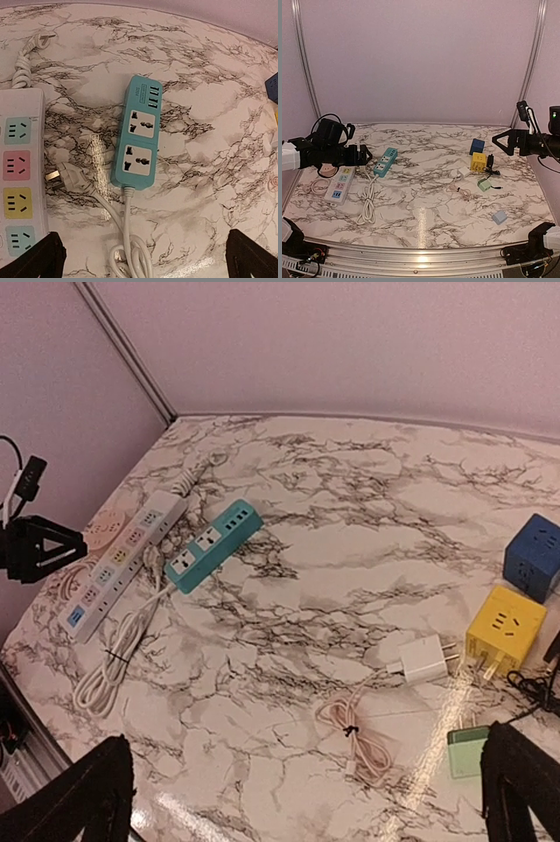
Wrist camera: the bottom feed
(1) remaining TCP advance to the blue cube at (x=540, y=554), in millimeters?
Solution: 254 millimeters
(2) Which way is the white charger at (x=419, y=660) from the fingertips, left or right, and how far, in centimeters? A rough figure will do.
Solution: 12 centimeters right
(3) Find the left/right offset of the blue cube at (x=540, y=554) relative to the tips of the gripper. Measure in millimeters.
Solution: 239 millimeters right
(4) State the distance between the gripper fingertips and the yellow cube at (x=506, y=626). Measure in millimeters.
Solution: 298 millimeters
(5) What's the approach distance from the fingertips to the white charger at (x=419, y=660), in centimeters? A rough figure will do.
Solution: 23 centimeters
